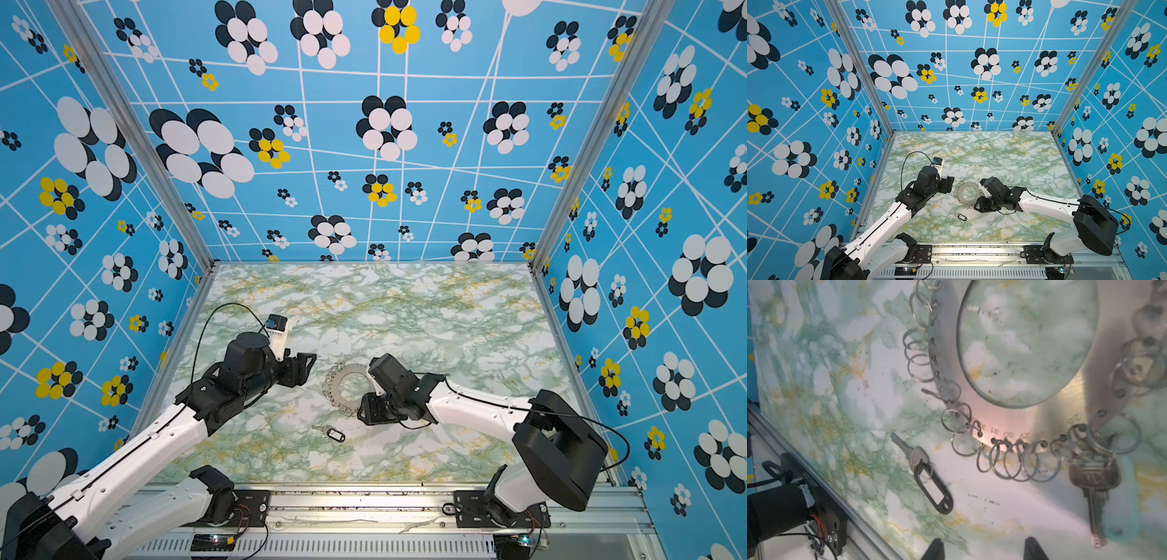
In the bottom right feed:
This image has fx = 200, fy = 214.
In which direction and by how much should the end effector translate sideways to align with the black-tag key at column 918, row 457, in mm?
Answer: 56mm to the left
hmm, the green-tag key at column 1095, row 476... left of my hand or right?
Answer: right
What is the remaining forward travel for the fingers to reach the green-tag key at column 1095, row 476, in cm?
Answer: 2.8cm
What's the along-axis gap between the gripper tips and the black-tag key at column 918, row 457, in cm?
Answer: 9.2cm
